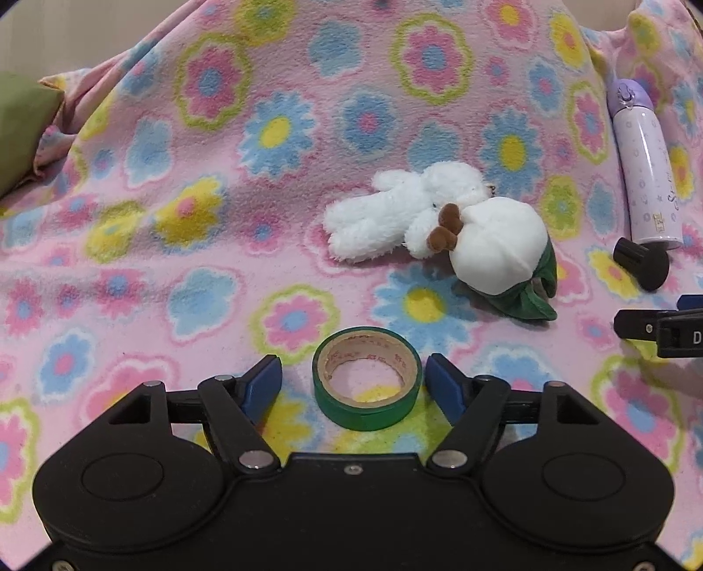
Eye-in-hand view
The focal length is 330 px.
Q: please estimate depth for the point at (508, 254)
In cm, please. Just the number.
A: 14.8
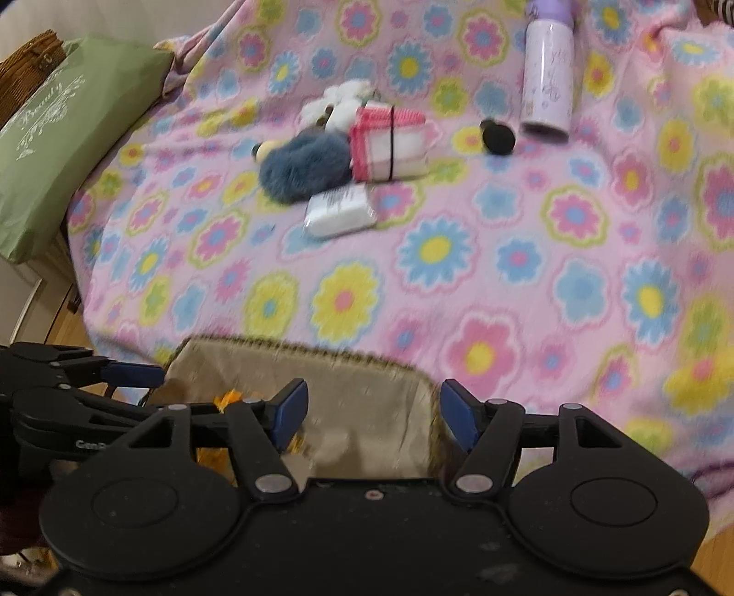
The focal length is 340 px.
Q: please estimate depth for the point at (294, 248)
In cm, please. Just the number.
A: 30.6
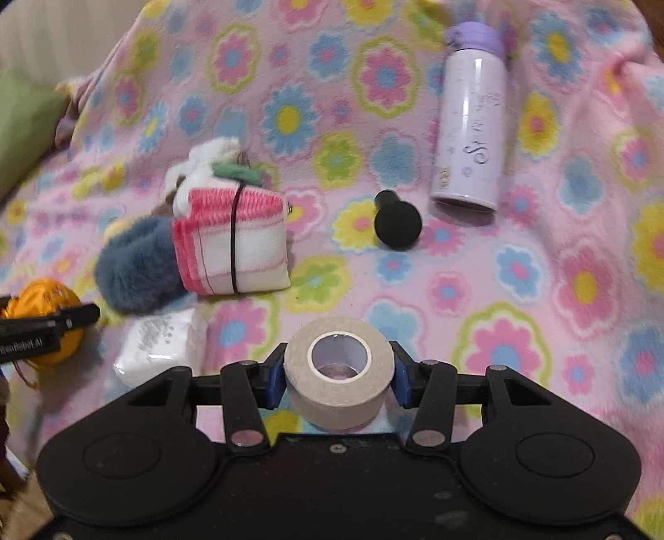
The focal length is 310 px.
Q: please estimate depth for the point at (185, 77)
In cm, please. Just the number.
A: 27.5
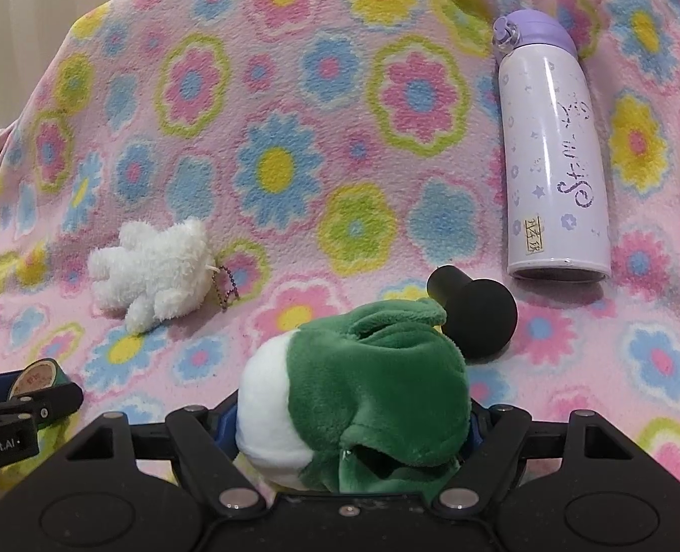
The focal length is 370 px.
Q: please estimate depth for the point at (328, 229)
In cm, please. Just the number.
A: 24.1
